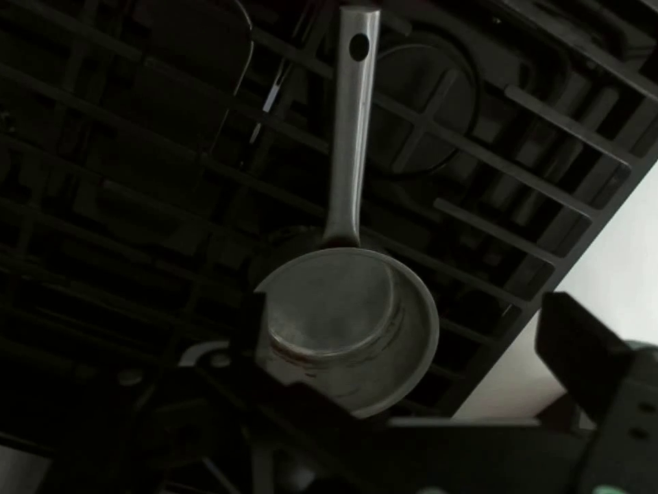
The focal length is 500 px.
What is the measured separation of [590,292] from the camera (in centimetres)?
54.1

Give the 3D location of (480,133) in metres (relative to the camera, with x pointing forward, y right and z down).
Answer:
(0.430, 0.127, -0.096)

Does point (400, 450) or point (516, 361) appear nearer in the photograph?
point (400, 450)

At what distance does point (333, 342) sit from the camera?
0.42 meters

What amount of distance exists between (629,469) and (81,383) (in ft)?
1.73

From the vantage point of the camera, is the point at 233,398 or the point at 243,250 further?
the point at 243,250

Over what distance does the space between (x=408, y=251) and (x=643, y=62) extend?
245 mm

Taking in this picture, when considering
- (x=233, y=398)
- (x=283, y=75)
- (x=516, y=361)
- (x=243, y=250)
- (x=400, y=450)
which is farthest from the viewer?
(x=516, y=361)

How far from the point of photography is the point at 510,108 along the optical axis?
1.395 ft

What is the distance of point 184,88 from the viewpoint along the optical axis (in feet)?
1.28

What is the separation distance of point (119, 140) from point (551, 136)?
1.185 ft

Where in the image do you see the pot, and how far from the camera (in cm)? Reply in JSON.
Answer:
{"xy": [333, 298], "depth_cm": 39.9}

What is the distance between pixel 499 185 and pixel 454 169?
0.04 meters

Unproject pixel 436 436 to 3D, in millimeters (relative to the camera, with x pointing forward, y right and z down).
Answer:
(94, 20, 35)

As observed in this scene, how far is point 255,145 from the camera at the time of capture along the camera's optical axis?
407 mm

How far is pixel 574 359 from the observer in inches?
5.53

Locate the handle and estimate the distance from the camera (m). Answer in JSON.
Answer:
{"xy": [351, 138], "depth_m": 0.307}

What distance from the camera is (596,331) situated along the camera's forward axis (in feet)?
0.43

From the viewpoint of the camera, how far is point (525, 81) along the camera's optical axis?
42.9cm
